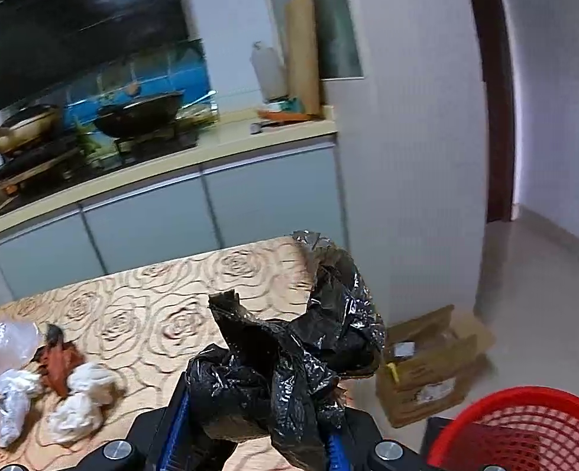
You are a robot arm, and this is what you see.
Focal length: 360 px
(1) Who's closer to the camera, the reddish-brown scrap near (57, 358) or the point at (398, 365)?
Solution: Of the reddish-brown scrap near (57, 358) and the point at (398, 365), the lower depth value goes to the reddish-brown scrap near (57, 358).
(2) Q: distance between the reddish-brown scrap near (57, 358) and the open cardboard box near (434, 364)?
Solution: The estimated distance from the open cardboard box near (434, 364) to the reddish-brown scrap near (57, 358) is 86.4 cm.
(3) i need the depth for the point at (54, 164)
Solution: The camera sees the point at (54, 164) at a depth of 95.7 cm.
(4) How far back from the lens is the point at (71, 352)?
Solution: The range from the camera to the point at (71, 352) is 33.7 cm.
